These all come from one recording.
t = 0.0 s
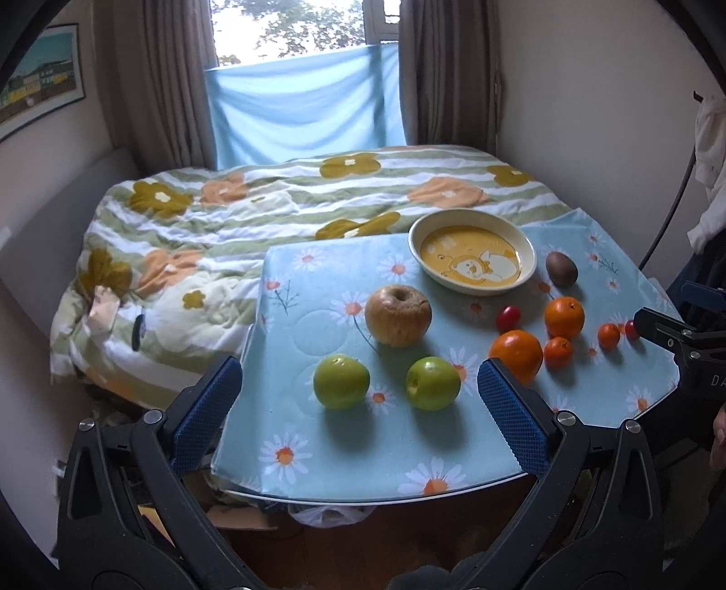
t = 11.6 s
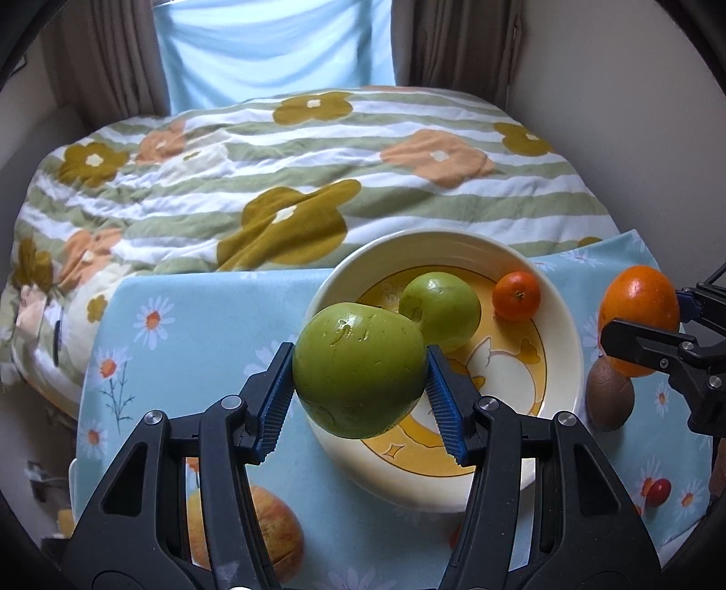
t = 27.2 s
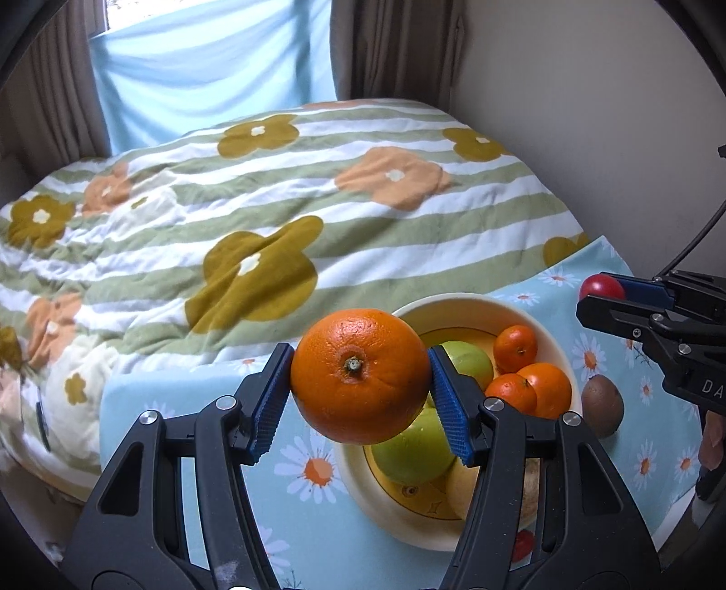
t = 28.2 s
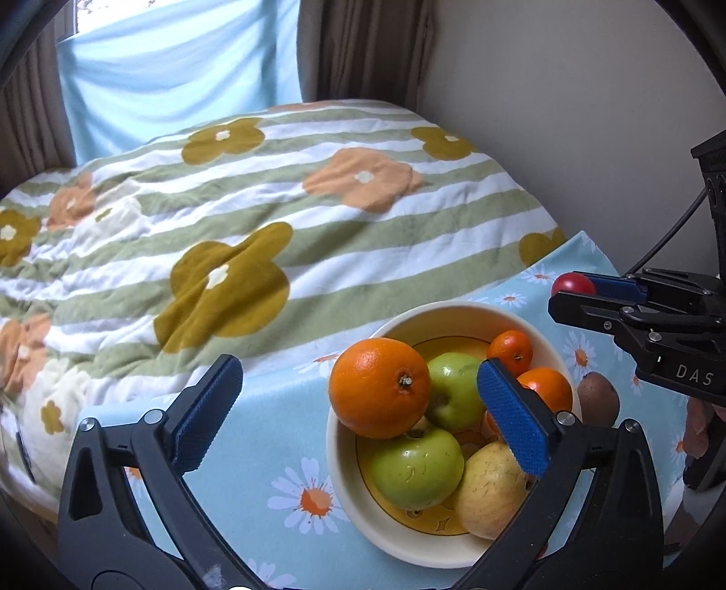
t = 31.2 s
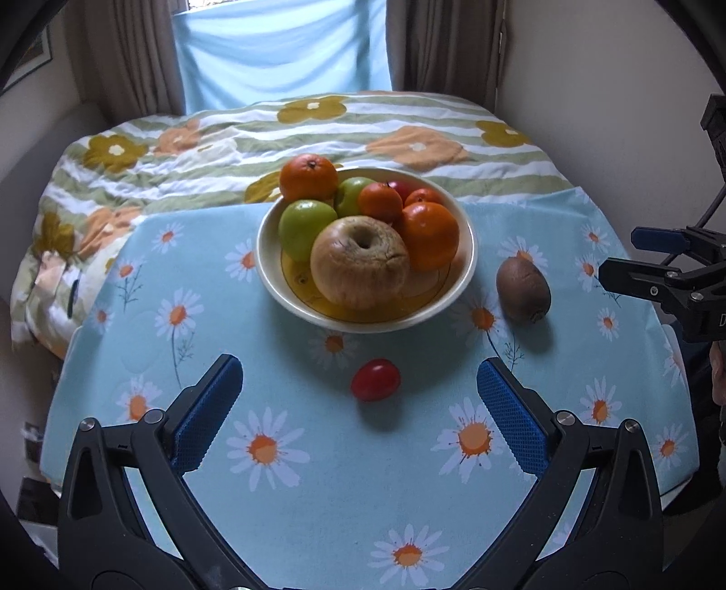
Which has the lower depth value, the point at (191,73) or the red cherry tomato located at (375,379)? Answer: The red cherry tomato located at (375,379)
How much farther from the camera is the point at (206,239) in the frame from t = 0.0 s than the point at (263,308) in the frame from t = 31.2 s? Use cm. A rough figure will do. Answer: 64 centimetres
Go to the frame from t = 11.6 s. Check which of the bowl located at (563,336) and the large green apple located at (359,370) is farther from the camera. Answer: The bowl
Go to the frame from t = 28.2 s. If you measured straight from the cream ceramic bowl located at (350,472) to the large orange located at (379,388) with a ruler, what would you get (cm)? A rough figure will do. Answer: 7 centimetres
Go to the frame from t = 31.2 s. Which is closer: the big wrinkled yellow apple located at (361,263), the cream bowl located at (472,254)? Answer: The big wrinkled yellow apple
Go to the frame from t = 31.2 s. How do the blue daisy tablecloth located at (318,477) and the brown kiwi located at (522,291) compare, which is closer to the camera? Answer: The blue daisy tablecloth
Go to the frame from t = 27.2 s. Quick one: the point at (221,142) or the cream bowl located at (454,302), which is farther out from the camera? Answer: The point at (221,142)
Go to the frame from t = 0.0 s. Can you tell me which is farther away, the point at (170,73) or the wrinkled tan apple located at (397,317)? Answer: The point at (170,73)
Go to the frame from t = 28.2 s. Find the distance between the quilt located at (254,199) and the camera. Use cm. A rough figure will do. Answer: 57 centimetres
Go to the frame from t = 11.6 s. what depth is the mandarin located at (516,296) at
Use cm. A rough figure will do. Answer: 18 centimetres
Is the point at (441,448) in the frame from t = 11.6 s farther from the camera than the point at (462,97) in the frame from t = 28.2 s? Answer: Nope
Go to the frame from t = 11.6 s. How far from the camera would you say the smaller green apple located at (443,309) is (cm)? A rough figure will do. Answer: 16 centimetres
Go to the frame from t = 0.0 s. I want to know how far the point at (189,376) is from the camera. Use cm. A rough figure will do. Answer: 55 centimetres
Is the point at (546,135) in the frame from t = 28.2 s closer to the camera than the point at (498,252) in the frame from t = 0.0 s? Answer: Nope
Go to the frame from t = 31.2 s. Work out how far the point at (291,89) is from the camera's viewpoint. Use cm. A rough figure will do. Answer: 120 centimetres
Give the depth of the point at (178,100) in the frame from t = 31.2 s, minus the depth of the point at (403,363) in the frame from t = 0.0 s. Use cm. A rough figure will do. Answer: 75 centimetres
